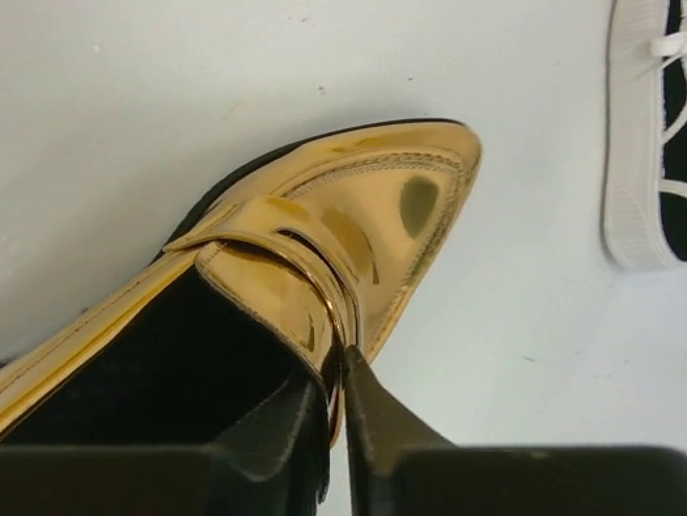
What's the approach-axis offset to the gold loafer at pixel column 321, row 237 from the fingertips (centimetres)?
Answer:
Approx. 2.5 centimetres.
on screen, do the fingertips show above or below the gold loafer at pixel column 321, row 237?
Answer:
Below.
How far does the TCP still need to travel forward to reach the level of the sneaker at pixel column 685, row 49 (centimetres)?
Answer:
Approx. 25.6 centimetres.
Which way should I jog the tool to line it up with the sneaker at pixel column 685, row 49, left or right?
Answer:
Right.
